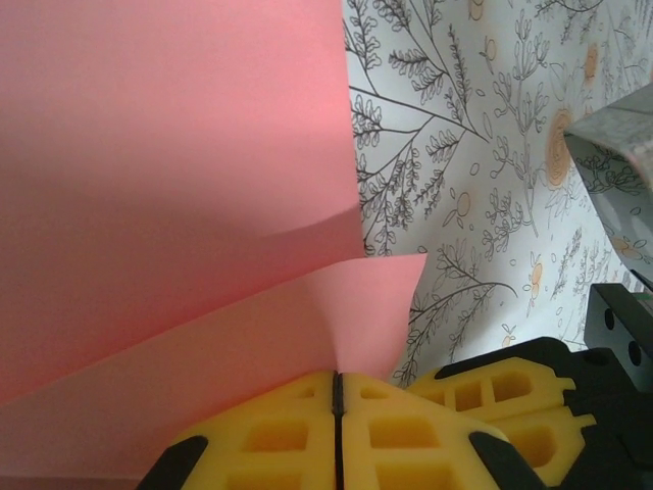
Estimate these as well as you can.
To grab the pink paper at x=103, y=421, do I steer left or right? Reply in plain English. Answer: It's left for the pink paper at x=103, y=421.
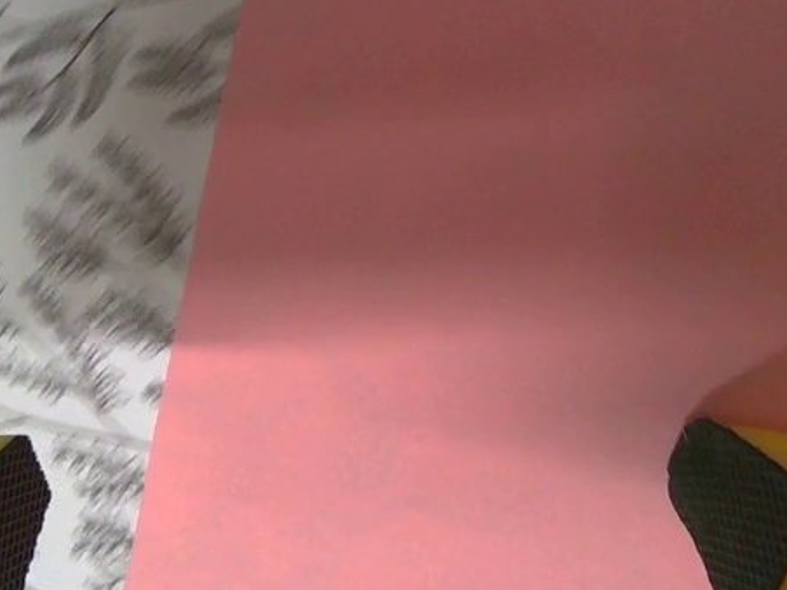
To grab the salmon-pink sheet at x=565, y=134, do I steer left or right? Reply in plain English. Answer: It's right for the salmon-pink sheet.
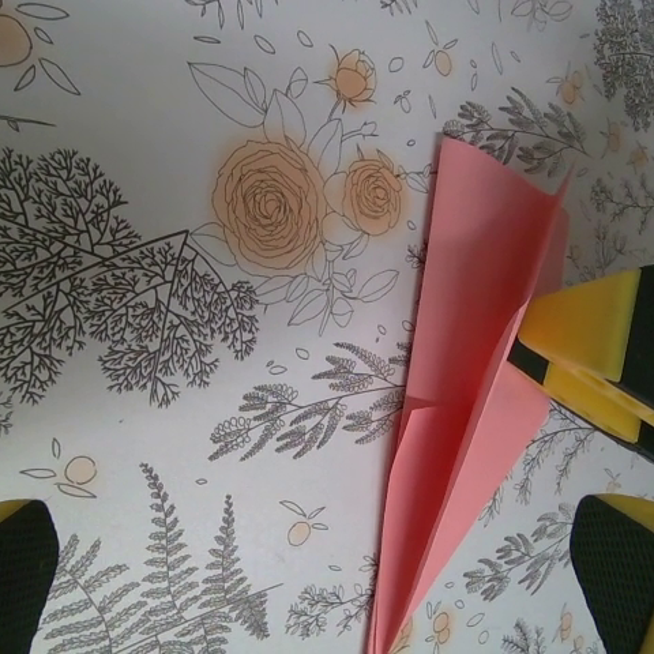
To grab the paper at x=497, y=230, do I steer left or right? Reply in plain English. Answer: It's right for the paper at x=497, y=230.
